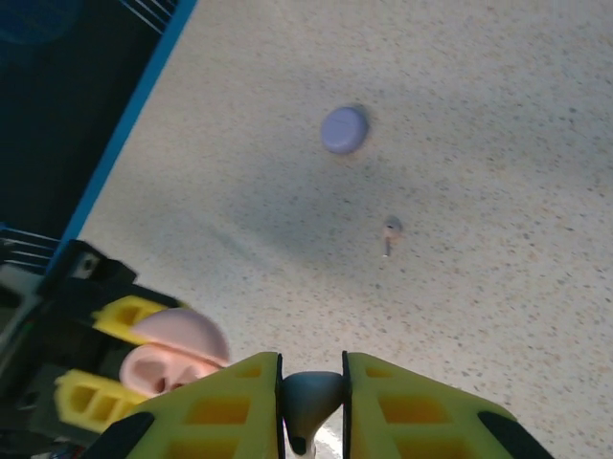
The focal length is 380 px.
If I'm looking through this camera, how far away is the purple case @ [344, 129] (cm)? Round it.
38
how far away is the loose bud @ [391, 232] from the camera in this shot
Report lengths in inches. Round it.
13
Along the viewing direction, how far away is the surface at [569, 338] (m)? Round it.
0.25
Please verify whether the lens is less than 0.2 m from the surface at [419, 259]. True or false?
false
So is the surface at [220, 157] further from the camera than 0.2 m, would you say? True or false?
true
